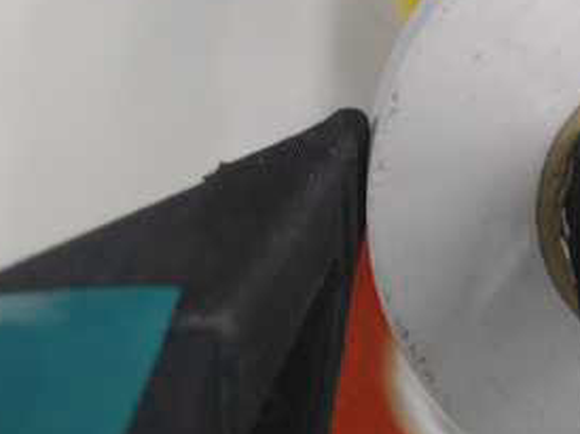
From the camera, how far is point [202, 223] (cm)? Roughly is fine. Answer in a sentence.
From the viewpoint of this photo, point [202, 223] is 11 centimetres away.
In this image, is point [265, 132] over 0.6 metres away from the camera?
no
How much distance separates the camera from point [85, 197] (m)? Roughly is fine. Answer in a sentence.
Relative to the camera, point [85, 197] sits at a depth of 0.27 metres.
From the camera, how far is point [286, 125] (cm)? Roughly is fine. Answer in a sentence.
Point [286, 125] is at a depth of 26 centimetres.
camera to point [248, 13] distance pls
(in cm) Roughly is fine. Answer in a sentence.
The distance from the camera to point [248, 13] is 26 centimetres.
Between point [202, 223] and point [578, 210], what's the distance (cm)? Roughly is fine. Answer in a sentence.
The estimated distance from point [578, 210] to point [202, 223] is 4 centimetres.
